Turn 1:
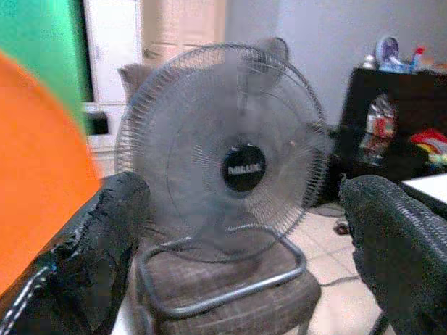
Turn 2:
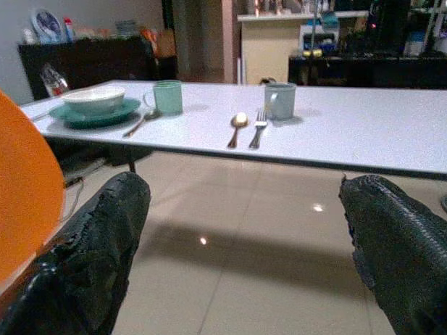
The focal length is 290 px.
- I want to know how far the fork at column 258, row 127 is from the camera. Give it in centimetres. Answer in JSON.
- {"result_cm": 66.9}
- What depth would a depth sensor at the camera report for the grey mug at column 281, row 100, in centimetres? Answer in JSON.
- {"result_cm": 69.9}
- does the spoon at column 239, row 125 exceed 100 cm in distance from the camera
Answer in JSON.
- {"result": false}
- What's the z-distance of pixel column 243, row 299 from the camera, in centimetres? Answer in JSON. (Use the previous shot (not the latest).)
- {"result_cm": 71.8}
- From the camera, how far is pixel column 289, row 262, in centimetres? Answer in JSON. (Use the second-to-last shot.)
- {"result_cm": 79.0}
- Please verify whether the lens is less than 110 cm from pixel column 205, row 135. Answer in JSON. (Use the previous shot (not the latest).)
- {"result": true}
